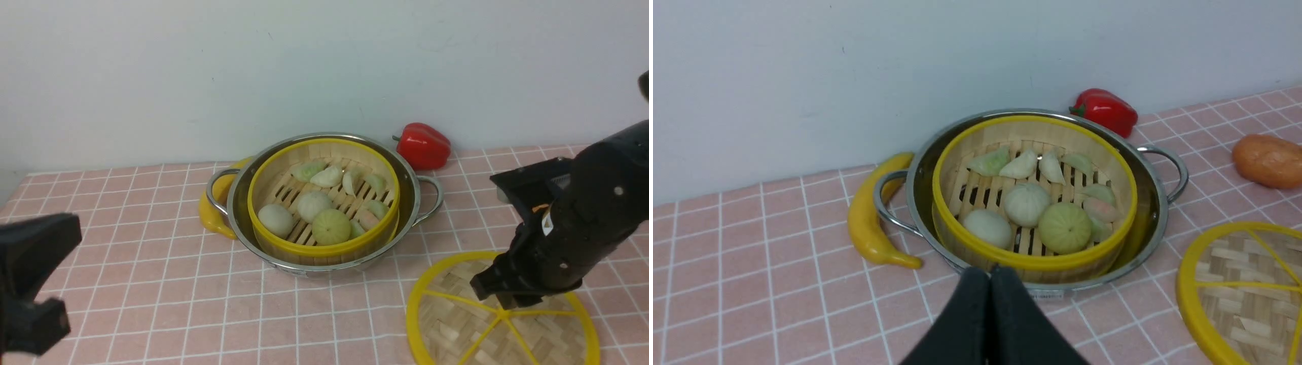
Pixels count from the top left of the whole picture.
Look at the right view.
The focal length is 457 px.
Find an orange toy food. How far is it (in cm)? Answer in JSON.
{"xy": [1268, 160], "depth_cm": 58.5}
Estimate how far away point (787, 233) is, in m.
0.519
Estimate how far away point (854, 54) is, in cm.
49.8
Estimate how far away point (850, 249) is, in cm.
50.6
